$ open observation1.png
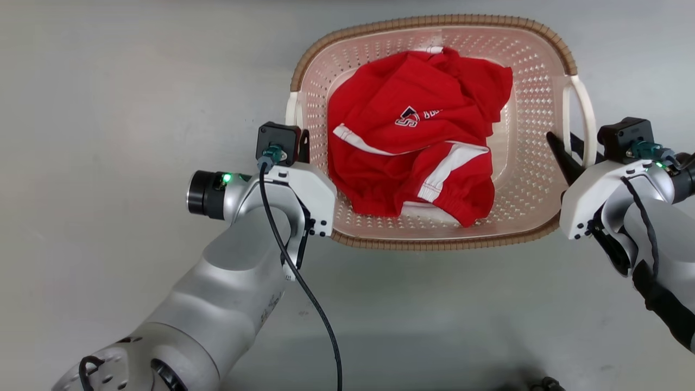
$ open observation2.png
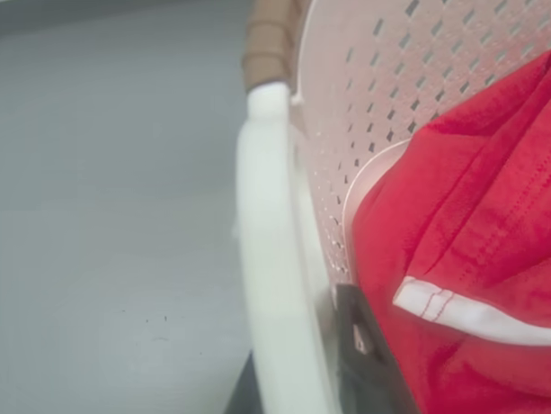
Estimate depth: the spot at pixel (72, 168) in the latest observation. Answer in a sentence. Its depth is about 0.270 m.
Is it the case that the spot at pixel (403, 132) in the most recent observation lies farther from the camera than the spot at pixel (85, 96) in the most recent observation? no
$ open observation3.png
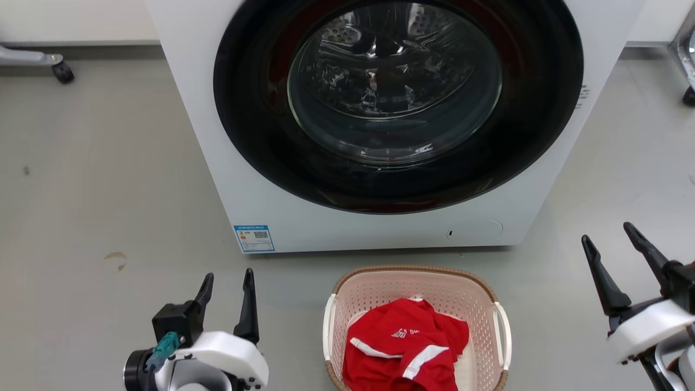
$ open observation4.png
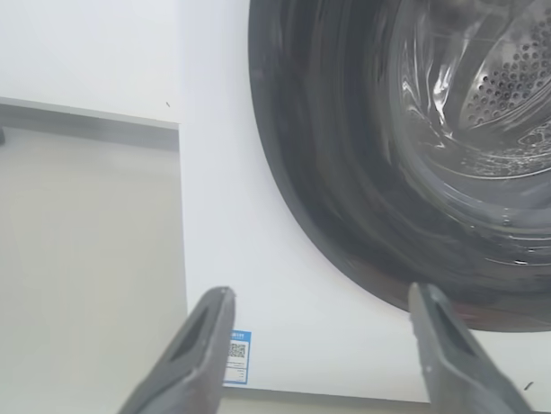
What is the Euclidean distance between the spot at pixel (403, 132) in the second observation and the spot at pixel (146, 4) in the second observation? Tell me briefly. ~0.183 m
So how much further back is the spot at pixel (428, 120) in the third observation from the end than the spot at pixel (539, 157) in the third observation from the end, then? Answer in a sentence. That's about 0.041 m.
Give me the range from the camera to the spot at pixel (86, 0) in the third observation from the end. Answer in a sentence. I'd estimate 0.291 m.
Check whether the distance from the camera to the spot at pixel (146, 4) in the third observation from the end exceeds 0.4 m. no
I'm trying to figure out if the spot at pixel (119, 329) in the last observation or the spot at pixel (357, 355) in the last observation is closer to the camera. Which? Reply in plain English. The spot at pixel (357, 355) in the last observation, I think.
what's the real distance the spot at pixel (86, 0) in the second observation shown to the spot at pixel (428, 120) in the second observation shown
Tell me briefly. approx 0.219 m
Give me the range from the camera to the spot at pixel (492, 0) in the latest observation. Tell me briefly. About 0.317 m.
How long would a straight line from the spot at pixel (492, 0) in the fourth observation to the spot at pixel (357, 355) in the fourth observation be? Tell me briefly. Close to 0.392 m.
